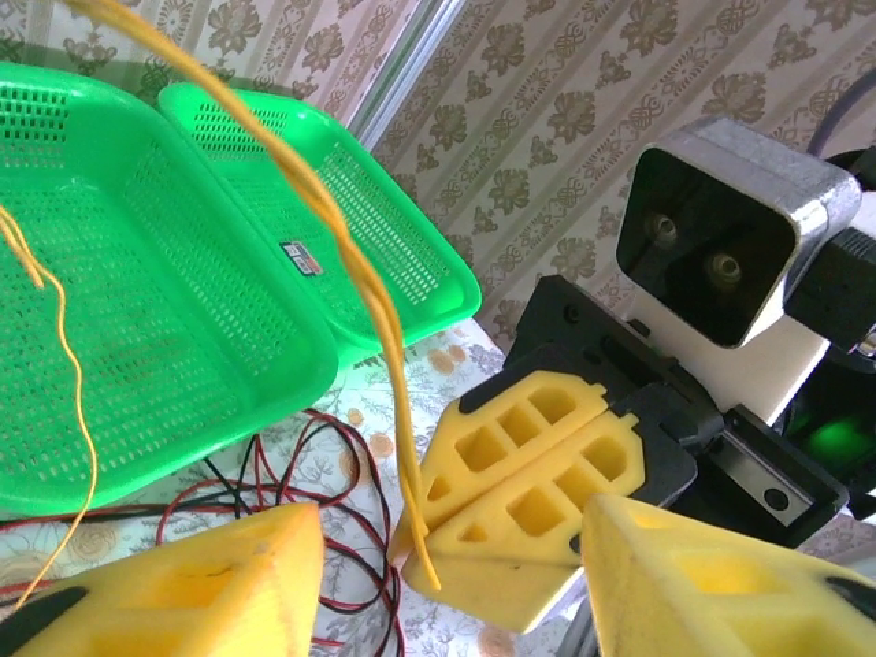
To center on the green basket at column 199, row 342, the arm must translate left.
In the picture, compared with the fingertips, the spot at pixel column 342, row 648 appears lower.
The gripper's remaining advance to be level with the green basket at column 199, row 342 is 35.8 centimeters.
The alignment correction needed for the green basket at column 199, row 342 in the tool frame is 22.4 centimeters to the left and 14.9 centimeters down.
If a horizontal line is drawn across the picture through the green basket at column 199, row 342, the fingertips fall below it.
